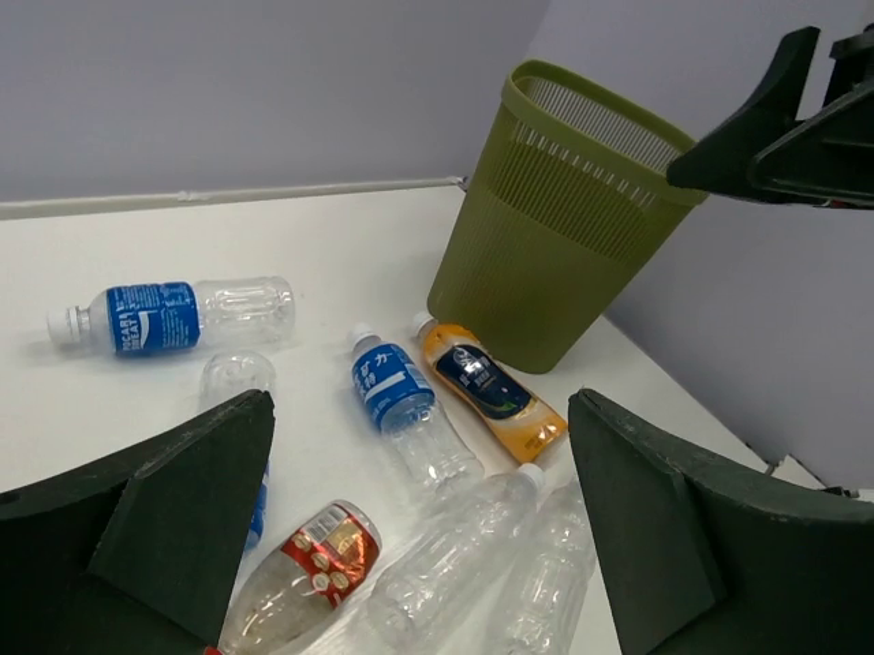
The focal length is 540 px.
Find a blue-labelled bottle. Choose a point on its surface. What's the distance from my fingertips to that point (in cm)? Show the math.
Where the fingertips would meet: pixel (419, 393), depth ≈ 14.9 cm
Blue-labelled bottle: pixel (141, 319), depth ≈ 45.9 cm
Ahead = object depth - fingertip depth = 45.9 - 14.9 = 31.0 cm
Right of the fingertips ≈ -25.3 cm
Down from the fingertips ≈ -3.0 cm
Distance = √(ahead² + right² + down²) = √(31.0² + (-25.3)² + (-3.0)²) = 40.1 cm
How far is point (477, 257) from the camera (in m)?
0.61
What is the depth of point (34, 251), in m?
0.54
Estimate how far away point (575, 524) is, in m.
0.53
